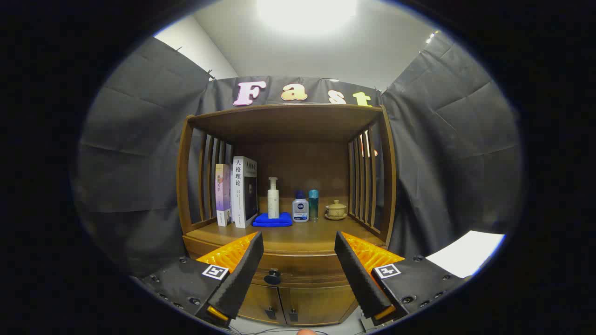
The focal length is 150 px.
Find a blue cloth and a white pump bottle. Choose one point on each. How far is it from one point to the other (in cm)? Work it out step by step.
Blue cloth: pixel (261, 221), depth ~ 49.4 cm
White pump bottle: pixel (272, 192), depth ~ 56.5 cm
Offset in the image plane ~ 11.4 cm
Depth offset = 56.5 - 49.4 = 7.1 cm
Straight-line distance = sqrt(offset in the image plane**2 + depth offset**2) = sqrt(11.4**2 + 7.1**2) = 13.4 cm
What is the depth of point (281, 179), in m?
0.675
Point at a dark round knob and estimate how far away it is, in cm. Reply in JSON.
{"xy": [272, 278], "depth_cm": 26.5}
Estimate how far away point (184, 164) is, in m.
0.331
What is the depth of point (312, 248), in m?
0.329
